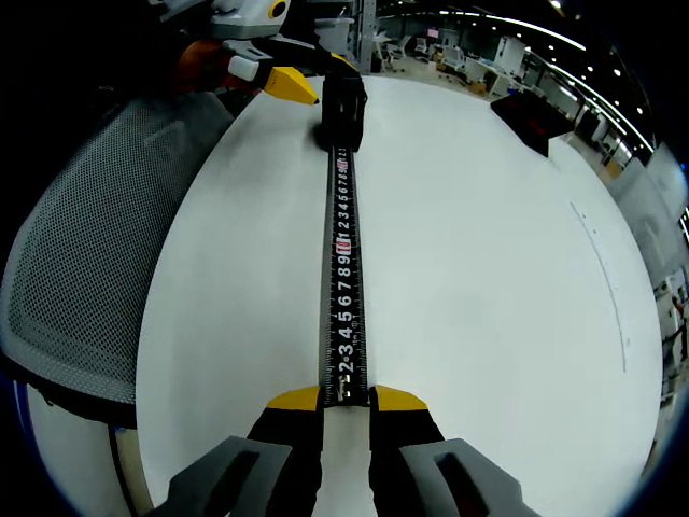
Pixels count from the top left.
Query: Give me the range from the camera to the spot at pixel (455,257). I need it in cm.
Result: 16.5 centimeters
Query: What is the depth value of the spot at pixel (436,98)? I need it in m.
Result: 0.315 meters
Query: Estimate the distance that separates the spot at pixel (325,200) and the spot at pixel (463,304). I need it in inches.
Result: 5.4 inches
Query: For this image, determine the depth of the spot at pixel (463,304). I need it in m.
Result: 0.149 meters
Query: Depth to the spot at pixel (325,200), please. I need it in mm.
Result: 186 millimeters
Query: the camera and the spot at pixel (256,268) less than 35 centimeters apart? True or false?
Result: true
